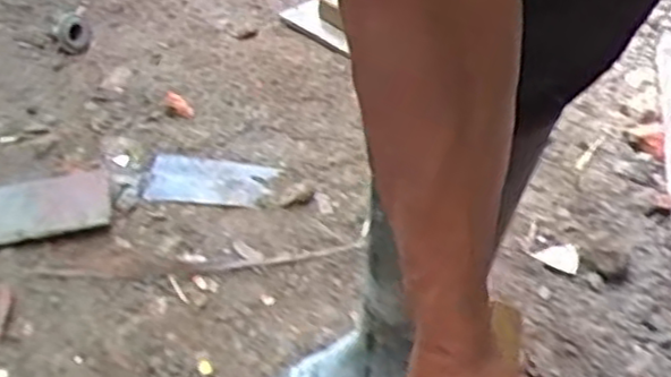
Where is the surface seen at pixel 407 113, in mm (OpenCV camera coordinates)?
(36, -37, 385)

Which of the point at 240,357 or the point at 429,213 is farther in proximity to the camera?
the point at 240,357

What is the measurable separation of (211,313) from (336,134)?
377 mm

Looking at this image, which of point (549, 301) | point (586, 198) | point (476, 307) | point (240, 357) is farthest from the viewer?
point (586, 198)

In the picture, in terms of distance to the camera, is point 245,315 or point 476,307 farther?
point 245,315

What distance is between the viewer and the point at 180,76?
1.208 metres

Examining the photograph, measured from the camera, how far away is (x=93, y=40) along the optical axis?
1.262 meters

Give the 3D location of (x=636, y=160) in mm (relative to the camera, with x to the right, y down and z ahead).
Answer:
(411, -39, 1068)

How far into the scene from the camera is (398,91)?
0.380 m

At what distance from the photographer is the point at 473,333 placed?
18.10 inches

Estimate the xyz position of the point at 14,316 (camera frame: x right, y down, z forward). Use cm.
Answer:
(-35.1, 14.0, 83.9)

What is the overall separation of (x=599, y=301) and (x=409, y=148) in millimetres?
581

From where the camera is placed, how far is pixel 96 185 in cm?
99.8

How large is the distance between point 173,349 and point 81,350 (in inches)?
3.87

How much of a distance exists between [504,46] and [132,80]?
0.917m

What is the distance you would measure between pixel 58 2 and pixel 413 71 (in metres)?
1.131

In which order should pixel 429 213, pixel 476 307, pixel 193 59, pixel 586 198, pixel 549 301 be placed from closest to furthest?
pixel 429 213
pixel 476 307
pixel 549 301
pixel 586 198
pixel 193 59

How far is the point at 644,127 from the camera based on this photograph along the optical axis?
1.148 meters

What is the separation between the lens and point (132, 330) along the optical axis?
81.2cm

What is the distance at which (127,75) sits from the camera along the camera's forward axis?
121.5 centimetres

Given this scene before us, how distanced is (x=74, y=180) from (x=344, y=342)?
17.79 inches

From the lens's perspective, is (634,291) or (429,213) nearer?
(429,213)

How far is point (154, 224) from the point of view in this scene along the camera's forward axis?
0.960 metres
